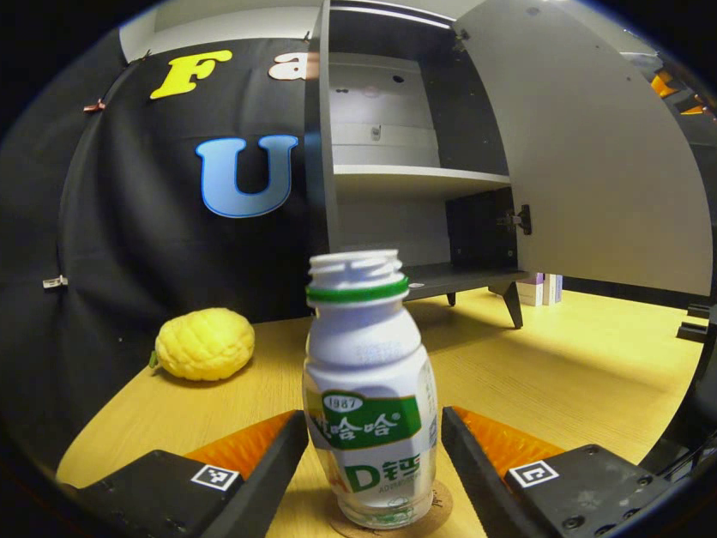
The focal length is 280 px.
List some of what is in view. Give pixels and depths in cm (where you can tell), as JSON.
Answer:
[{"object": "grey cabinet", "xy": [389, 160], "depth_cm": 68.1}, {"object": "white bottle", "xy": [370, 392], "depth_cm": 9.0}, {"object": "yellow bumpy fruit", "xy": [203, 344], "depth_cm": 37.4}, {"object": "round cork coaster", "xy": [398, 536]}, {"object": "table", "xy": [578, 383], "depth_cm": 25.2}]

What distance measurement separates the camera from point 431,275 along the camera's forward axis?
52.1cm

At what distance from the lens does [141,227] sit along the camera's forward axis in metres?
0.648

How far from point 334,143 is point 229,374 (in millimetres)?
639

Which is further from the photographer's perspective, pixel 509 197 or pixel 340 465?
pixel 509 197

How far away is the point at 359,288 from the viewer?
0.301ft

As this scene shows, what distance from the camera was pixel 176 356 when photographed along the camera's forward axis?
36.3cm

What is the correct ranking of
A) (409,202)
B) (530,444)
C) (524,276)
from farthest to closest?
1. (409,202)
2. (524,276)
3. (530,444)

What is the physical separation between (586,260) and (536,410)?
0.868 ft

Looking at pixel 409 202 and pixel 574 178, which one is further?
pixel 409 202

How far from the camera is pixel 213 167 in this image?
723 millimetres

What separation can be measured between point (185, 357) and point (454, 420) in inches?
16.68

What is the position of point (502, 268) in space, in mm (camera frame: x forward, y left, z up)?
(507, -293, 5)

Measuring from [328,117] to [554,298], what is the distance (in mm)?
704

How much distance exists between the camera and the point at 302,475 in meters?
0.190

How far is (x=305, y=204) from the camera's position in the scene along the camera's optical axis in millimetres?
839

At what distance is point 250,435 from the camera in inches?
3.99

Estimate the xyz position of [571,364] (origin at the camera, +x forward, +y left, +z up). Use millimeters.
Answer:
(307, -332, -164)
